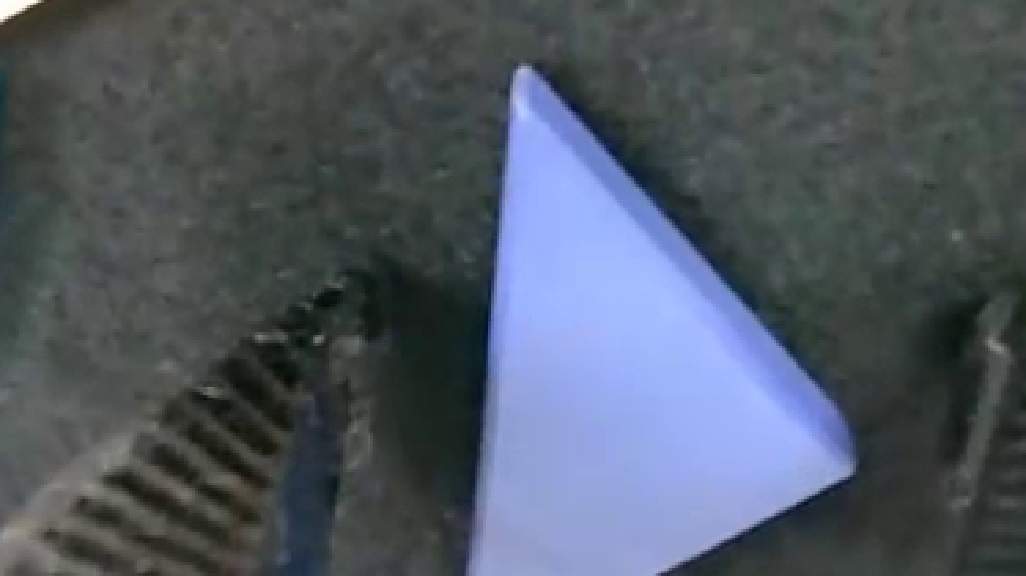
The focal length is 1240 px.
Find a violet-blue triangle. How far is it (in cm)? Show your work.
Location: (613, 410)
Edges: (487, 367), (828, 399)
Span in the image = sqrt((828 - 487)^2 + (399 - 367)^2) = 342 px
Real span ≈ 3.3 cm
Distance = focal length * real span / span in the image = 1240 * 3.3 / 342 = 12.0 cm
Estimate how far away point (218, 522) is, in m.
0.093
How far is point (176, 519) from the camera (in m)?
0.093
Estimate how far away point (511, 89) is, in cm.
10.7
